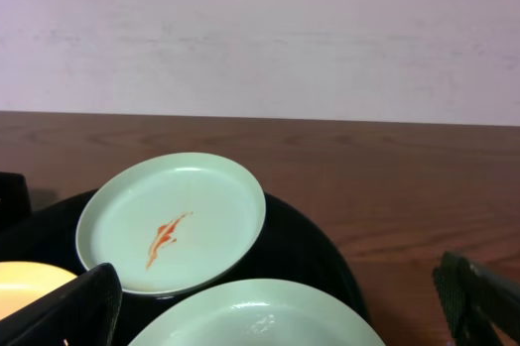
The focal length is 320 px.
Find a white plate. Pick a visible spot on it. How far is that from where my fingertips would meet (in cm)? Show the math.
Where the fingertips would meet: pixel (268, 284), depth: about 9.5 cm
White plate: pixel (191, 192), depth: about 36.1 cm
Forward = object depth - fingertip depth = 36.1 - 9.5 = 26.6 cm
Right of the fingertips: about -8.7 cm
Down from the fingertips: about -0.5 cm
Straight-line distance = sqrt(forward^2 + right^2 + down^2) = sqrt(26.6^2 + (-8.7)^2 + (-0.5)^2) = 28.0 cm
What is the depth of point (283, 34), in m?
0.530
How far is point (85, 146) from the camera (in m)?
0.506
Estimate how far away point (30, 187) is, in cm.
40.7
